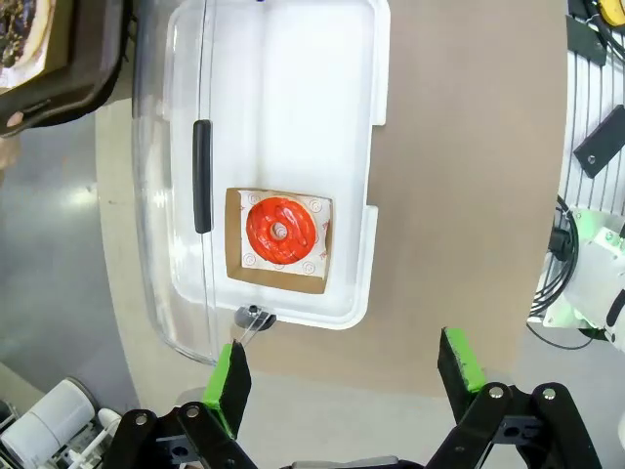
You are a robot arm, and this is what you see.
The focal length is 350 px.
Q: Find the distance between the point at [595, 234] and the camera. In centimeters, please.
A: 49.2
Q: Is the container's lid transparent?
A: Yes, it is transparent.
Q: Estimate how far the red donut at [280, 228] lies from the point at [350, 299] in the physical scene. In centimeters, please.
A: 13.9
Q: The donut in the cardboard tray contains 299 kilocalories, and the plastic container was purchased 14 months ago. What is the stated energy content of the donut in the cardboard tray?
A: The stated energy content of the donut is 299 kilocalories.
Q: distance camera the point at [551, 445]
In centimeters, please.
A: 6.9
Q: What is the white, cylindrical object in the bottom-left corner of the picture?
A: A white cylinder with a dark rim
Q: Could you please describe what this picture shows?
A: The picture shows a red-frosted donut in a small cardboard tray inside a white plastic container with a clear lid, seen from above between two black gripper fingers with green tips.
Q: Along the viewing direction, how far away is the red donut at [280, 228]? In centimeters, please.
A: 45.6
